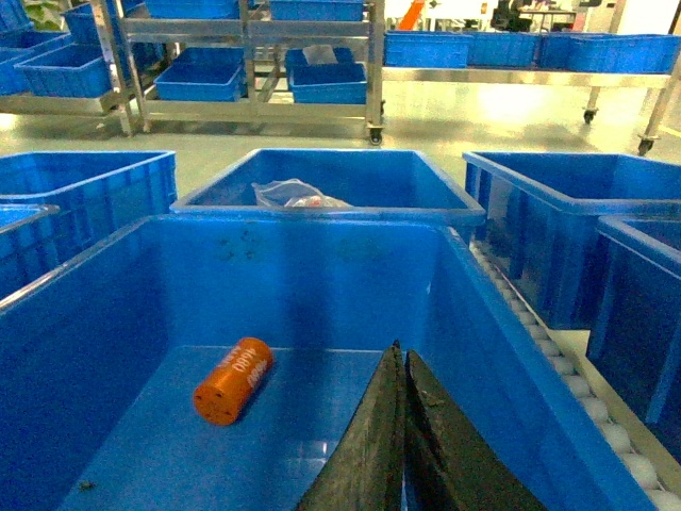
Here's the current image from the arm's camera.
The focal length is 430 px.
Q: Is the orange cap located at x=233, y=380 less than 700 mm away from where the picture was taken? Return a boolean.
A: true
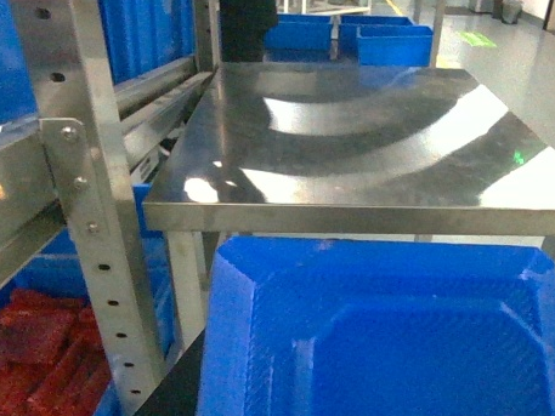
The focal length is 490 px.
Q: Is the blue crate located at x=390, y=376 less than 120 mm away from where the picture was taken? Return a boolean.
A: true
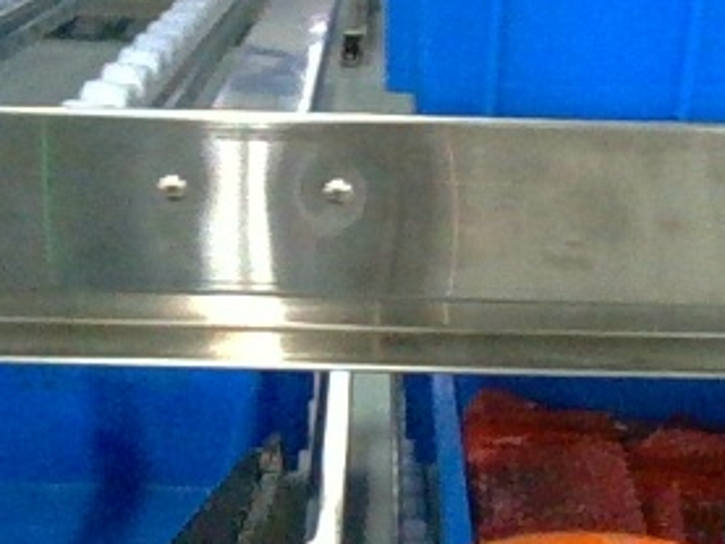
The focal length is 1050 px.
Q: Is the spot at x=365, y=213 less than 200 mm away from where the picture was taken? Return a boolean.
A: false
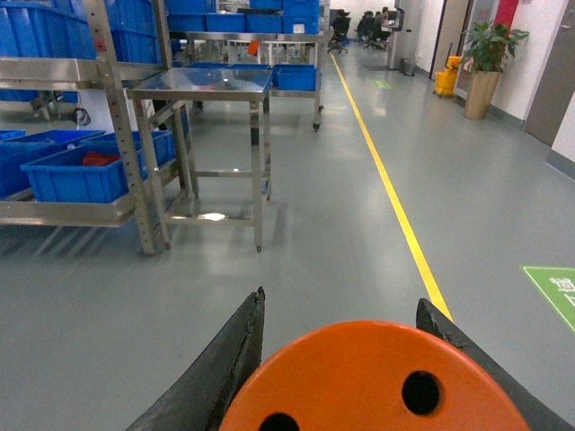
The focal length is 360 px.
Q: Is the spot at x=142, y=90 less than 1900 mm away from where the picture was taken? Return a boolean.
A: true
